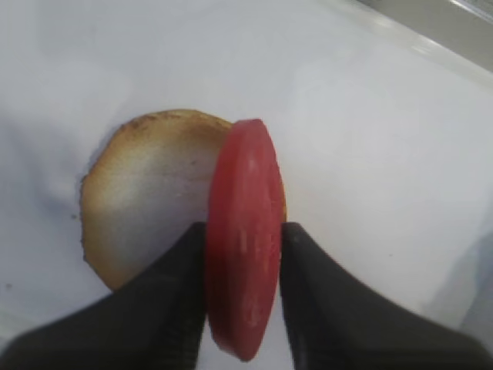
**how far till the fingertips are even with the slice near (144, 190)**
For the fingertips to be even with the slice near (144, 190), the arm must advance 4.7cm.

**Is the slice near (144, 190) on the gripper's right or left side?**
From the hand's current position, the slice near (144, 190) is to the left.

